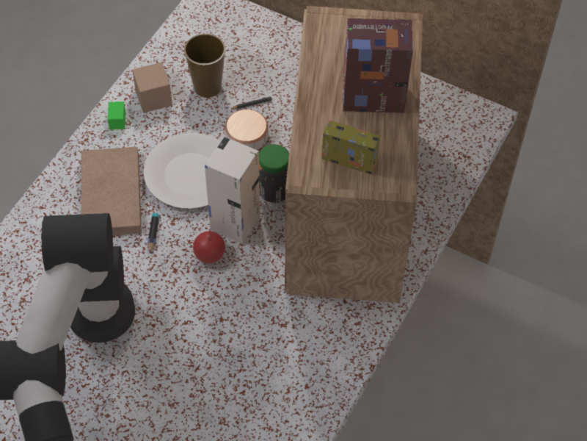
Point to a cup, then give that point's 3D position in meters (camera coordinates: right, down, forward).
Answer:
[205, 63], at (-0.178, -0.317, 2.447)

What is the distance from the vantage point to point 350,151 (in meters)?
1.921

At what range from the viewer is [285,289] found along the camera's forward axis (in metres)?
2.200

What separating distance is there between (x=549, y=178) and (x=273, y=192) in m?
1.149

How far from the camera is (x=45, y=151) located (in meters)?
3.206

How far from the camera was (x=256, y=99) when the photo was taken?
2447 mm

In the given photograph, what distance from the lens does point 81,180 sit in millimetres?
2299

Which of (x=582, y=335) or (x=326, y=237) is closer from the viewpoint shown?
(x=326, y=237)

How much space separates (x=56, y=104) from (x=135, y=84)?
932 mm

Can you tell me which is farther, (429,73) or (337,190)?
(429,73)

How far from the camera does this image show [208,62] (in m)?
2.444

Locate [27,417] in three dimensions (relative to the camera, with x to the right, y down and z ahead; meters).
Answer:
(-0.406, 0.301, 1.843)

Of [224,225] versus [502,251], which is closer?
[224,225]

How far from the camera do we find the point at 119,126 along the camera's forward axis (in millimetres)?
2392

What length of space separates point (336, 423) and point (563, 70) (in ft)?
5.475

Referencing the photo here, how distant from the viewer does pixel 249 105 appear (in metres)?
2.432

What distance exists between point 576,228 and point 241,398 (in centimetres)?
132.4

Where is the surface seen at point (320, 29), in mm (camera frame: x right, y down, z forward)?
(47, -336, 2123)
